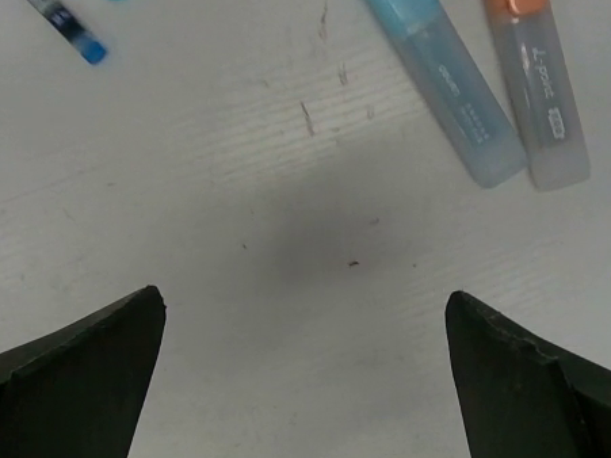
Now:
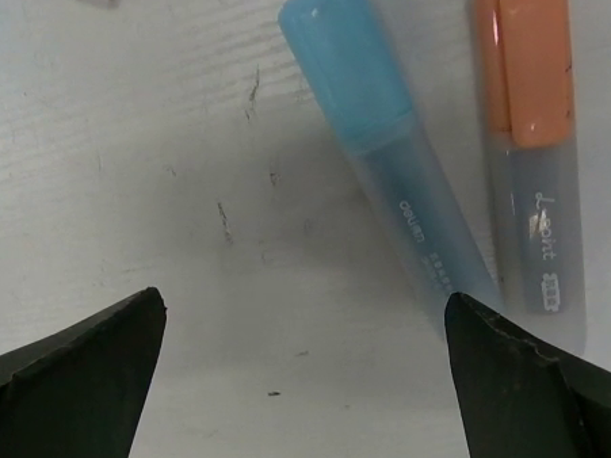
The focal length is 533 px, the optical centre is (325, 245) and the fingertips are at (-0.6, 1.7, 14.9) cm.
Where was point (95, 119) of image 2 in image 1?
[207, 53]
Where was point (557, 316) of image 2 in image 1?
[565, 144]
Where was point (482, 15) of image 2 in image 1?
out of view
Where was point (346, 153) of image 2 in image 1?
[396, 43]
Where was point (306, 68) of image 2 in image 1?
out of view
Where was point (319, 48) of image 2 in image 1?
out of view
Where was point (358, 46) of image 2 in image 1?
out of view
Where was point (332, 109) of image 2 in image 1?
[385, 9]
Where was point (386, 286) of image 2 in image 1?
[433, 152]
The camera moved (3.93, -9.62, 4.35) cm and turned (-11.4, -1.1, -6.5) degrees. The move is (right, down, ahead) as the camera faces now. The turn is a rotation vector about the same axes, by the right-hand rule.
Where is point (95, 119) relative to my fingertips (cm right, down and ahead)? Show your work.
Same point in image 1: (207, 53)
Lens distortion: small
With the camera's turn undone = (207, 53) rotated by (11.4, 1.1, 6.5) degrees = (237, -90)
Disparity in y = -90 - 119 = -209 px
Pixels from centre = -90 - 245 = -335 px
Depth = (focal length * move down - pixels from centre * move ahead) / disparity = (533 * (-9.62) - (-335) * 4.35) / (-209) = (-5127.46 - (-1457.25)) / (-209) = -3670.21 / (-209) = 17.6 cm
Right of the camera = (x - centre x) * depth / focal length = (95 - 325) * 17.6 / 533 = -7.6 cm
Down from the camera = (y - centre y) * depth / focal length = (119 - 245) * 17.6 / 533 = -4.2 cm
Offset = (right, down, depth) - fingertips = (-7.6, -4.2, 17.6) - (-0.6, 1.7, 14.9) = (-7.0, -5.9, 2.7) cm
Between the fingers? no
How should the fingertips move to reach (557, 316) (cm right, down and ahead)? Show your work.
Same point in image 1: (565, 144)
Lens distortion: small
With the camera's turn undone = (565, 144) rotated by (11.4, 1.1, 6.5) degrees = (608, 58)
Disparity in y = 58 - 316 = -258 px
Pixels from centre = 58 - 245 = -187 px
Depth = (focal length * move down - pixels from centre * move ahead) / disparity = (533 * (-9.62) - (-187) * 4.35) / (-258) = (-5127.46 - (-813.45)) / (-258) = -4314.01 / (-258) = 16.7 cm
Right of the camera = (x - centre x) * depth / focal length = (557 - 325) * 16.7 / 533 = 7.3 cm
Down from the camera = (y - centre y) * depth / focal length = (316 - 245) * 16.7 / 533 = 2.2 cm
Offset = (right, down, depth) - fingertips = (7.3, 2.2, 16.7) - (-0.6, 1.7, 14.9) = (7.9, 0.5, 1.8) cm
Between the fingers? no
